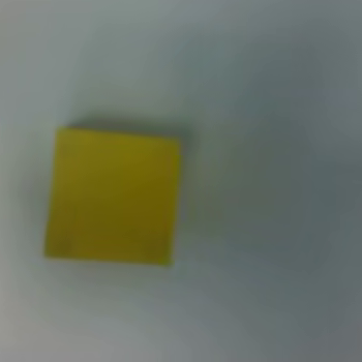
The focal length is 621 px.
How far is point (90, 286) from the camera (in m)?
0.23
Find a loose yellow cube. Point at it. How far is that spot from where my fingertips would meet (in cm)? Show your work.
Where the fingertips would meet: pixel (180, 302), depth ≈ 12.0 cm
Loose yellow cube: pixel (114, 194), depth ≈ 18.6 cm
Ahead = object depth - fingertip depth = 18.6 - 12.0 = 6.6 cm
Right of the fingertips ≈ -1.7 cm
Down from the fingertips ≈ -1.5 cm
Distance = √(ahead² + right² + down²) = √(6.6² + (-1.7)² + (-1.5)²) = 7.0 cm
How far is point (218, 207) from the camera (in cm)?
23.1
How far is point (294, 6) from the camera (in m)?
0.24
